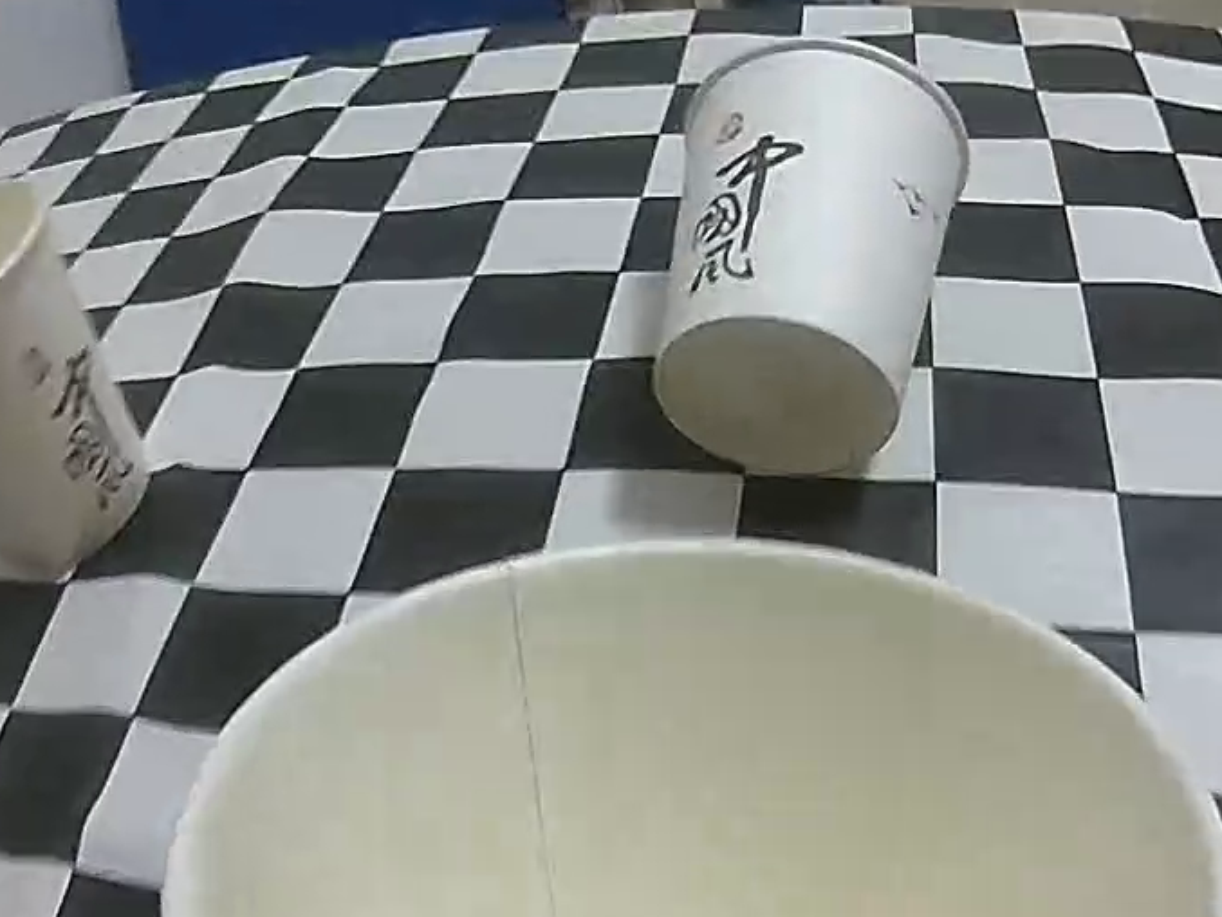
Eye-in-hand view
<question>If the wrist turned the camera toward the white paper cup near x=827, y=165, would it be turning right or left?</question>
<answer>right</answer>
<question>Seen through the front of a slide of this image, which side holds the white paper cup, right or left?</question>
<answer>right</answer>
